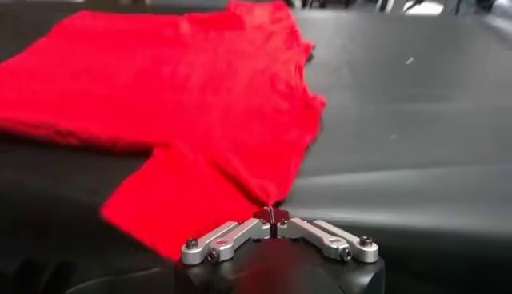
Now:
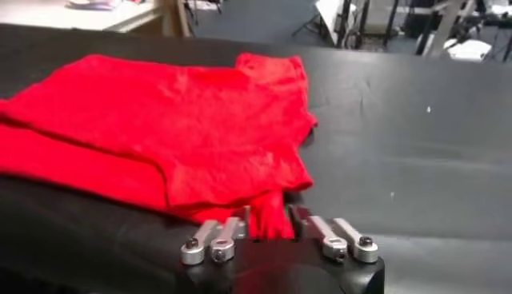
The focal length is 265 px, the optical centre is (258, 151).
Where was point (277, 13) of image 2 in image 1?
out of view
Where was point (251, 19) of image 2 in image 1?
out of view
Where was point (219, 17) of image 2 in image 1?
out of view
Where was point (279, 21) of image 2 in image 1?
out of view
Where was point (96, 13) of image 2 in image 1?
out of view
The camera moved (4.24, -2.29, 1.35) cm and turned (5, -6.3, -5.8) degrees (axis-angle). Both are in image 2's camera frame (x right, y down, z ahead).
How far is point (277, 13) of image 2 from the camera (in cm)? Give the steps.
In image 1: out of view, so can't triangulate
Estimated depth ≈ 406.9 cm
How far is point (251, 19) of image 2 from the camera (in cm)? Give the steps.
In image 1: out of view, so can't triangulate
Estimated depth ≈ 380.6 cm
